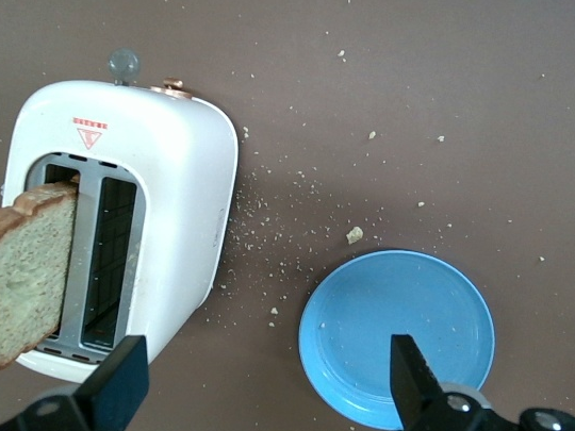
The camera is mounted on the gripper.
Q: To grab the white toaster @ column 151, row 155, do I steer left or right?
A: left
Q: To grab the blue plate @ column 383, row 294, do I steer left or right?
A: right
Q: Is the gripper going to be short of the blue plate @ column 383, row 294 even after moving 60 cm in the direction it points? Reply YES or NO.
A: NO
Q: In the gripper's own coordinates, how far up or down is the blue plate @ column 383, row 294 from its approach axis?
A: down 73 mm
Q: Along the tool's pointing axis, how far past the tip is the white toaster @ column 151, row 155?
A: 113 mm
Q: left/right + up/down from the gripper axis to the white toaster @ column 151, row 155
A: left 85 mm, up 74 mm
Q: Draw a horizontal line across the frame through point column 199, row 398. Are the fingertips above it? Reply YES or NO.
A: YES
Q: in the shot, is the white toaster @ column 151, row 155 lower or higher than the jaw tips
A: higher
